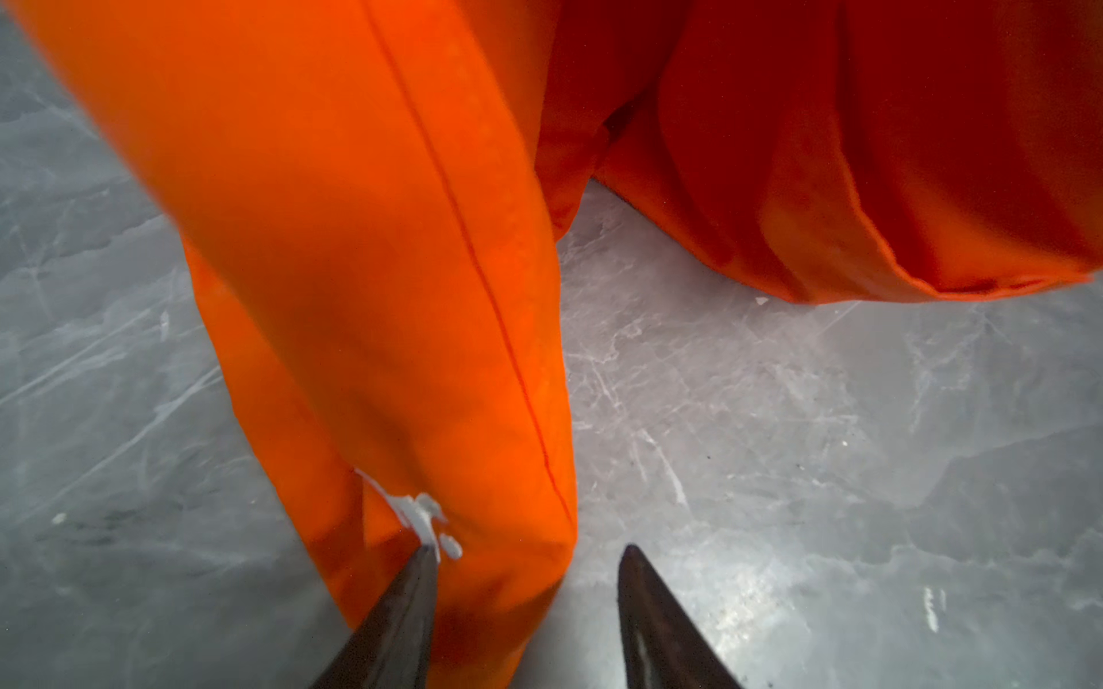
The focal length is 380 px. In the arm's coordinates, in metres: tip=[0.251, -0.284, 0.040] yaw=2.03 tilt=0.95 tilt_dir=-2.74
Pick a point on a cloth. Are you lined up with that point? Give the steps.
Cloth: at (863, 149)
Where the gripper would land if it went straight down: (521, 570)
Error right in the picture ≈ 0.075 m
Error up in the picture ≈ 0.081 m
Picture right, in the arm's axes = (cos(yaw), sin(yaw)) = (cos(2.03), sin(2.03)) = (-0.443, 0.896)
Picture up, in the arm's axes = (-sin(yaw), cos(yaw)) = (-0.896, -0.443)
Move = error right × picture right + error up × picture up = 0.075 × (-0.443, 0.896) + 0.081 × (-0.896, -0.443) = (-0.106, 0.031) m
Goal = tip + move = (0.251, -0.284) + (-0.106, 0.031) = (0.145, -0.253) m
Distance to move = √((-0.106)² + 0.031²) = 0.110 m
Lined up (within 0.02 m)? 0.110 ≥ 0.02, so no
